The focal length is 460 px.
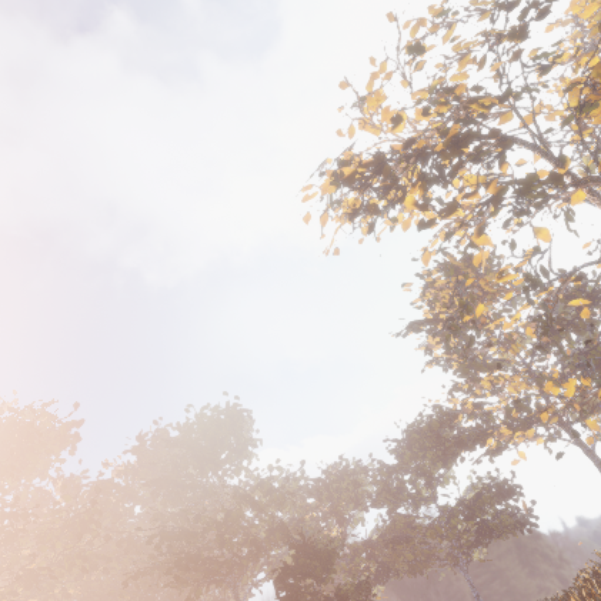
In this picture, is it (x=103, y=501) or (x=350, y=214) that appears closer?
(x=350, y=214)

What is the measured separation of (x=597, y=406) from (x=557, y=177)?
34.4 m

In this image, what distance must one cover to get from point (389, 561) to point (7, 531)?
127ft

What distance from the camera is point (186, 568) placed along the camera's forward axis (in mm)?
38708

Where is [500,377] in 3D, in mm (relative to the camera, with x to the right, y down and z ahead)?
(18819, 7138, 47182)

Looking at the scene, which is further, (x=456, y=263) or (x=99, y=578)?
(x=99, y=578)

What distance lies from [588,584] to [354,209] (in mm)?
23197

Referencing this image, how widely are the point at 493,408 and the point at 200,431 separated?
2987 centimetres

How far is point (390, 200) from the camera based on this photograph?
29049 mm

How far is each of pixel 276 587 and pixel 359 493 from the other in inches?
1004

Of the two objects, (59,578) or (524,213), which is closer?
(524,213)

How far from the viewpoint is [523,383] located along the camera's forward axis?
150 ft

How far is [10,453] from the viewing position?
1845 inches

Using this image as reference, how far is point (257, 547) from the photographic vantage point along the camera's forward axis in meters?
42.8

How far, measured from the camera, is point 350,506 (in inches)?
2254

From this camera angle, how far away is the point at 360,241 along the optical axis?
2924 cm

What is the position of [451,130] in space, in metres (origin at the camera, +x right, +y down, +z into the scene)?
(6.96, -8.09, 22.06)

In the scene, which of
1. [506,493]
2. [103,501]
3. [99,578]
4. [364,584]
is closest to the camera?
[364,584]

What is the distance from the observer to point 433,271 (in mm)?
53005

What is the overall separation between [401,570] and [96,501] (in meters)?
33.7

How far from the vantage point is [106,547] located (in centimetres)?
6406

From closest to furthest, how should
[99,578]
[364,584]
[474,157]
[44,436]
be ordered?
[474,157] < [364,584] < [44,436] < [99,578]

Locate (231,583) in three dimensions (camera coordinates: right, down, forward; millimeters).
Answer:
(-7094, 27809, 46503)
